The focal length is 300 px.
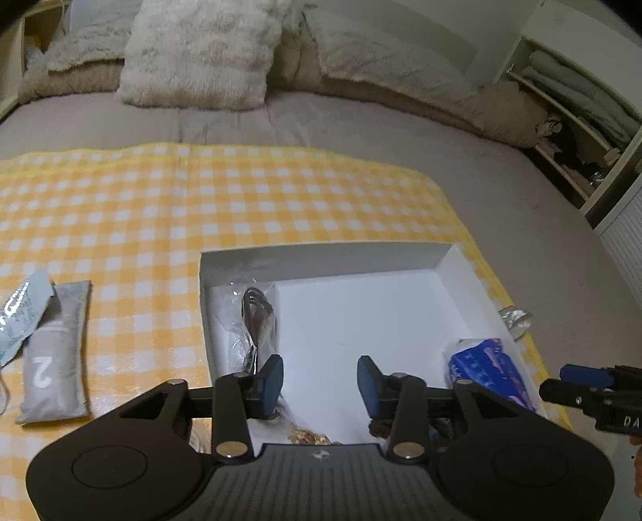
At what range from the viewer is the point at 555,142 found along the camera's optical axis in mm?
987

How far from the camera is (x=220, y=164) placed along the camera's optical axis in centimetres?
41.0

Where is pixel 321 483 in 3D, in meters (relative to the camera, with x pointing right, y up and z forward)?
(0.000, -0.037, 0.049)

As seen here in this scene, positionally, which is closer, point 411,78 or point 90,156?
point 90,156

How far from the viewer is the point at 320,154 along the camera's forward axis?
494 mm

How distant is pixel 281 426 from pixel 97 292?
0.736 feet

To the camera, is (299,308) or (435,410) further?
(299,308)

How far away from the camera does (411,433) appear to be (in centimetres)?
6.4

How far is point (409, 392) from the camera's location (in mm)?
85

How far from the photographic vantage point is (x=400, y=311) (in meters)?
0.339

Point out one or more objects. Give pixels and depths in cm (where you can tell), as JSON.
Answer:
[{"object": "white box", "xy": [321, 257], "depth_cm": 31.2}, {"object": "yellow checked cloth", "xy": [161, 209], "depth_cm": 33.0}, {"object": "pale mask packet", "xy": [20, 317]}, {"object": "brown cord", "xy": [253, 321]}]

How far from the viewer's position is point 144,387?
8.33 inches

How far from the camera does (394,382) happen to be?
0.097 m

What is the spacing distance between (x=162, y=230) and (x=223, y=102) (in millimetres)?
375

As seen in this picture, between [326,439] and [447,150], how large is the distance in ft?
2.668

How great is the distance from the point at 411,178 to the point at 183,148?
425 mm

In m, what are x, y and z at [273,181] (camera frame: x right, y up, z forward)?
(-0.069, 0.159, 0.416)
